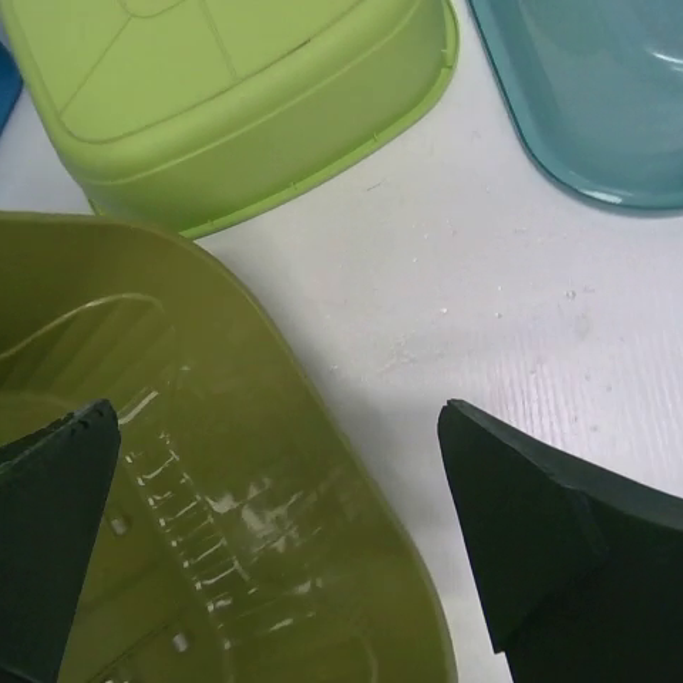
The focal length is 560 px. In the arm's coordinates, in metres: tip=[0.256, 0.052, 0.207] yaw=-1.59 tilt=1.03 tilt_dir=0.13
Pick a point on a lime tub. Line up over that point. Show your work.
Lime tub: at (194, 114)
Where the gripper would land: (361, 415)
Error right in the image ≈ -0.077 m
Error up in the image ≈ 0.161 m
Image right, in the arm's axes = (cos(yaw), sin(yaw)) = (cos(-1.59), sin(-1.59)) = (-0.019, -1.000)
Image up, in the arm's axes = (-sin(yaw), cos(yaw)) = (1.000, -0.019)
Move = error right * image right + error up * image up = -0.077 * (-0.019, -1.000) + 0.161 * (1.000, -0.019) = (0.162, 0.074) m
Target = tip + move = (0.256, 0.052) + (0.162, 0.074) = (0.418, 0.126) m
Length of the move = sqrt(0.162^2 + 0.074^2) = 0.178 m
Lined up to begin with (within 0.02 m)? 0.178 >= 0.02, so no
